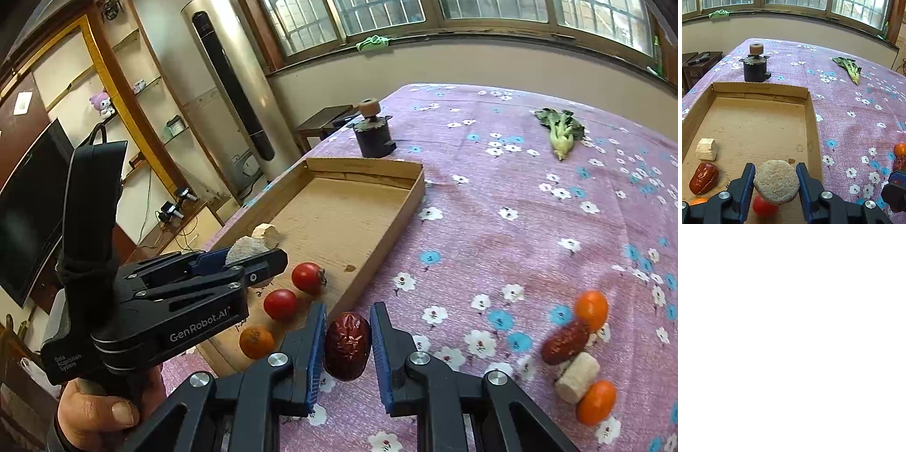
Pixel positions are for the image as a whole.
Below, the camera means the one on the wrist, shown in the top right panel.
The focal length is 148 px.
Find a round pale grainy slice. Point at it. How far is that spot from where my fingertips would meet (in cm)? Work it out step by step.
Where the fingertips would meet: pixel (774, 167), depth ~ 13.1 cm
Round pale grainy slice: pixel (776, 183), depth ~ 9.5 cm
Forward = object depth - fingertip depth = 9.5 - 13.1 = -3.6 cm
Right of the fingertips ~ 0.1 cm
Down from the fingertips ~ 0.2 cm
Total distance = sqrt(forward**2 + right**2 + down**2) = sqrt((-3.6)**2 + 0.1**2 + 0.2**2) = 3.6 cm
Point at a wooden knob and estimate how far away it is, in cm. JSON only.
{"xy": [756, 49], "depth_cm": 30.5}
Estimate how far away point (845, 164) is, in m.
0.215
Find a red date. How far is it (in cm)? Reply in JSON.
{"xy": [703, 181], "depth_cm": 15.8}
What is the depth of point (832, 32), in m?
1.012
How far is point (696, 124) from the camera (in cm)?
23.8
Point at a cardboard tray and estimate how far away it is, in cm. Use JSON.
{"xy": [739, 125], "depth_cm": 25.3}
